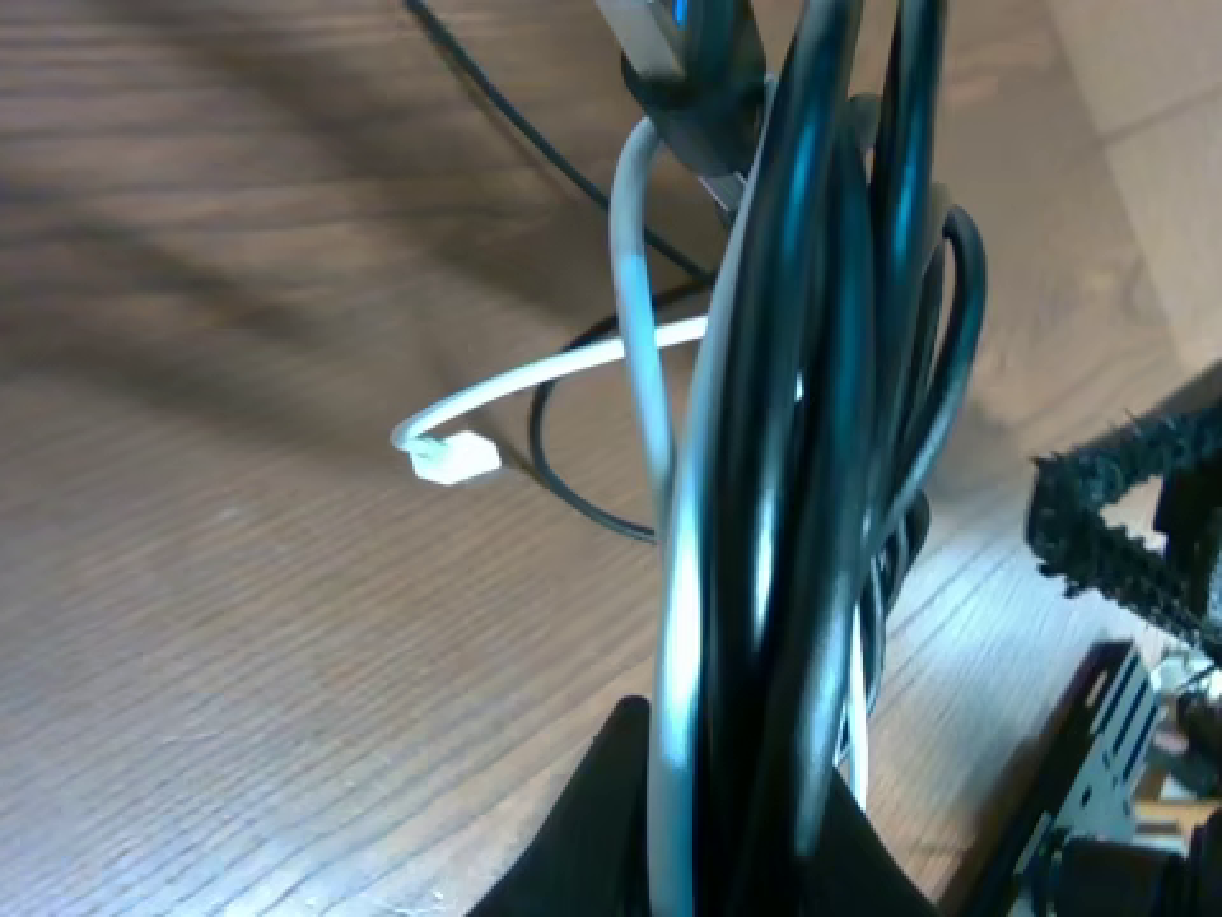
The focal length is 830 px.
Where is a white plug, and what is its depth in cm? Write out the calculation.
Pixel: (454, 457)
Endpoints: (414, 463), (498, 453)
Size in the image = sqrt((498 - 414)^2 + (463 - 453)^2) = 85 px
Actual size ≈ 2.9 cm
Depth = focal length * actual size / size in the image = 830 * 2.9 / 85 = 28.3 cm
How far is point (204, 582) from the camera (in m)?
0.229
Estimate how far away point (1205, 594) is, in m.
0.113
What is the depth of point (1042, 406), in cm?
59.2
